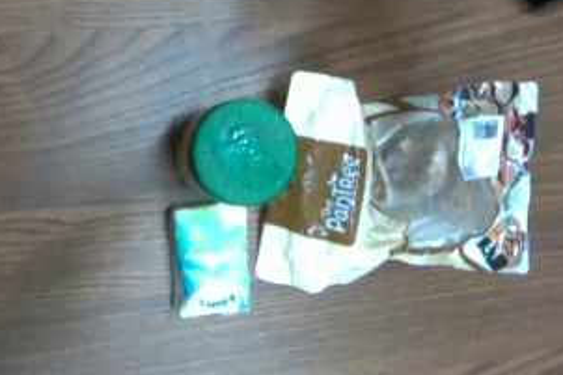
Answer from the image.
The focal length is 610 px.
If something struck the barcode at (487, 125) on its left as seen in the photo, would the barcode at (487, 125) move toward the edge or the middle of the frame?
The edge.
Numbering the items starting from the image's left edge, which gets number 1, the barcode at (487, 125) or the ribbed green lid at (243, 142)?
The ribbed green lid.
